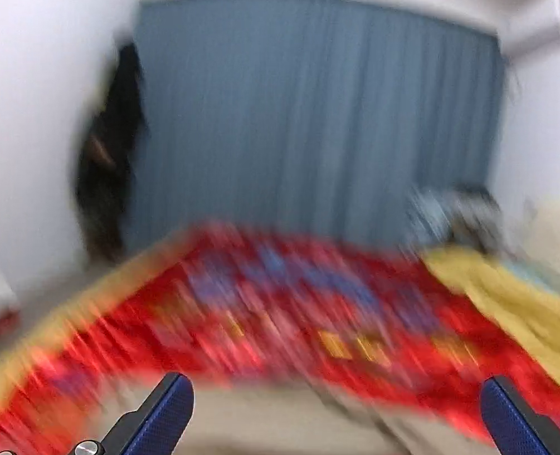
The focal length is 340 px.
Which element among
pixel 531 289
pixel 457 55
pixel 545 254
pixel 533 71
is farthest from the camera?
pixel 457 55

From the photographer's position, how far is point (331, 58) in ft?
7.974

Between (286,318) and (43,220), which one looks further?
(43,220)

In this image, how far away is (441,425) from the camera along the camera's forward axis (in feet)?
1.579

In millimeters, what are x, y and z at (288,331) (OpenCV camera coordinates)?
(20, 272, 881)

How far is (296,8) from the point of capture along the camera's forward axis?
93.07 inches

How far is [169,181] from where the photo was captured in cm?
273.0

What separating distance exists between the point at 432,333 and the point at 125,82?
8.389 ft

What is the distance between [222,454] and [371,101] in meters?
2.537

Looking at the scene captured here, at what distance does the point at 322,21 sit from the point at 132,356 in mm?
2630

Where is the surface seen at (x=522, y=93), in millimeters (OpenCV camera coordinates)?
(1809, -1145, 2056)

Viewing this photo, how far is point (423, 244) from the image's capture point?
2.405 metres

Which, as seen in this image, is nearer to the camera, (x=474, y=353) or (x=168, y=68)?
(x=474, y=353)

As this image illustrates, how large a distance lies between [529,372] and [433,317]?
1.322ft

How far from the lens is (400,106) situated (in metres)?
2.428

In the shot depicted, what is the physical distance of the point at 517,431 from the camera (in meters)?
0.064

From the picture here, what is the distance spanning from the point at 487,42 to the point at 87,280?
3.669 m

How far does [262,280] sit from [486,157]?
230.6 cm

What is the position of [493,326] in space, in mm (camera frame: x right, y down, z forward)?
(717, 321, 966)

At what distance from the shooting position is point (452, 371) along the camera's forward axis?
723mm

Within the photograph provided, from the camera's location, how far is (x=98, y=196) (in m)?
2.362

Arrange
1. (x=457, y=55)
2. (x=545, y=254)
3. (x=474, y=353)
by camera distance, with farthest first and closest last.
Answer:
(x=457, y=55) > (x=545, y=254) > (x=474, y=353)
